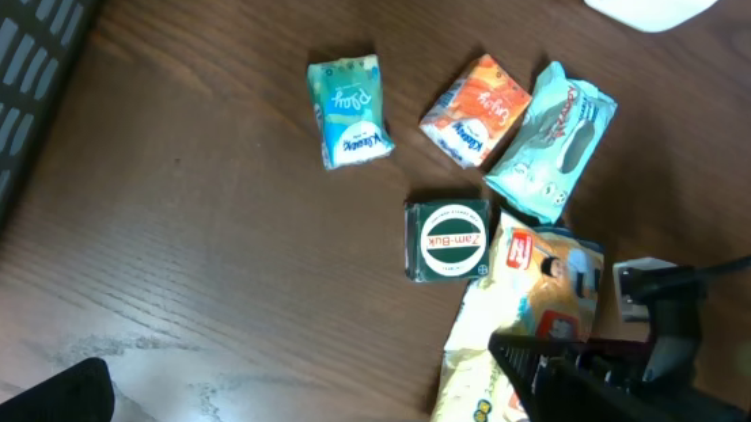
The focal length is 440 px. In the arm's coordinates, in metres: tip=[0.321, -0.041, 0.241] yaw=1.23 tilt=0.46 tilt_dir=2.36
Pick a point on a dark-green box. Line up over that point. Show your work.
Dark-green box: pixel (446, 223)
Going straight down, the gripper lands at: (252, 259)
Error right in the image ≈ 0.146 m
Error up in the image ≈ 0.029 m
Image right, in the arm's axes = (cos(yaw), sin(yaw)) = (cos(1.23), sin(1.23)) = (0.334, 0.942)
Image up, in the arm's axes = (-sin(yaw), cos(yaw)) = (-0.942, 0.334)
Move = error right * image right + error up * image up = 0.146 * (0.334, 0.942) + 0.029 * (-0.942, 0.334) = (0.021, 0.147) m
Target = tip + move = (0.321, -0.041) + (0.021, 0.147) = (0.342, 0.106) m
Length of the move = sqrt(0.021^2 + 0.147^2) = 0.148 m
Already lined up (within 0.02 m)? 0.148 >= 0.02, so no
